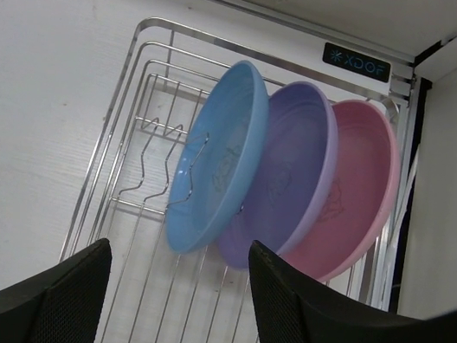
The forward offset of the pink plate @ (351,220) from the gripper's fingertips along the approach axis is 4.2 inches.
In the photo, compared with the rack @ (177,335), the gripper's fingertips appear higher.
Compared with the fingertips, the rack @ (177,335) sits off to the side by 0.6 inches to the left.
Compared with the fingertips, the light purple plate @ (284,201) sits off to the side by 3.8 inches to the right.
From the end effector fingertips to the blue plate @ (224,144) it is 9.1 inches.
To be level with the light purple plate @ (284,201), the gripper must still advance 5.5 inches.
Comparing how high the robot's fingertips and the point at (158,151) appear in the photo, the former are lower.
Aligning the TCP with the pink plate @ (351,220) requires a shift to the right.
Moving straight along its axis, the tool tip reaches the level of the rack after 2.5 inches.
